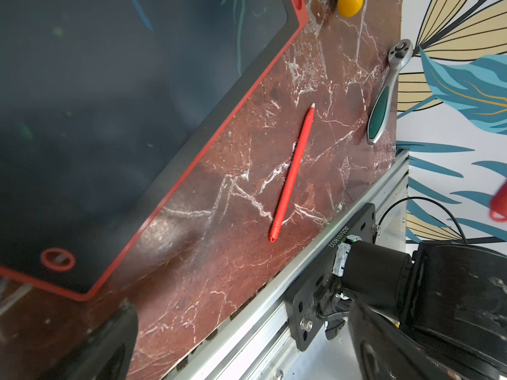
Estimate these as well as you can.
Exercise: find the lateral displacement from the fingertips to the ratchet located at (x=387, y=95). To line the gripper up with the ratchet located at (x=387, y=95), it needs to move 186 mm right.
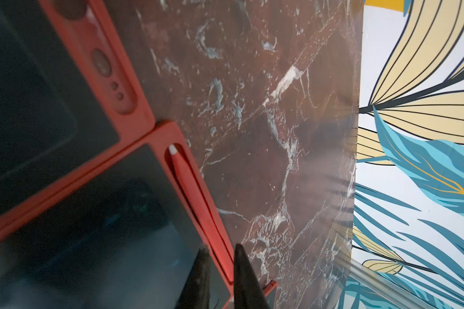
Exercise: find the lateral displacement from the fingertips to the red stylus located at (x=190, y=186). To line the gripper up with the red stylus located at (x=190, y=186), it needs to move 16 mm left.
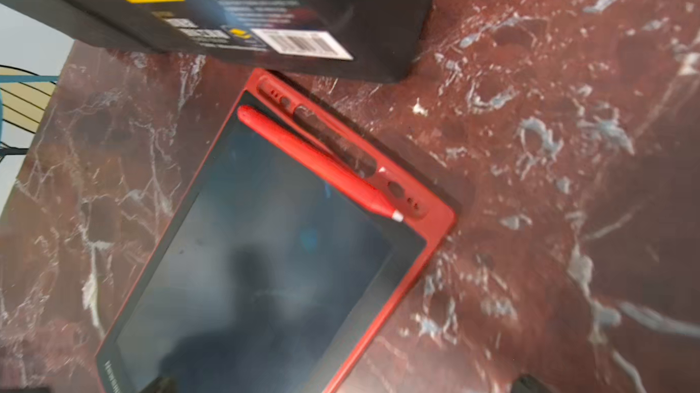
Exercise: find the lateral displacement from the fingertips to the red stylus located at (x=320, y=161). To line the gripper up with the red stylus located at (x=320, y=161), it needs to move 11 mm left.
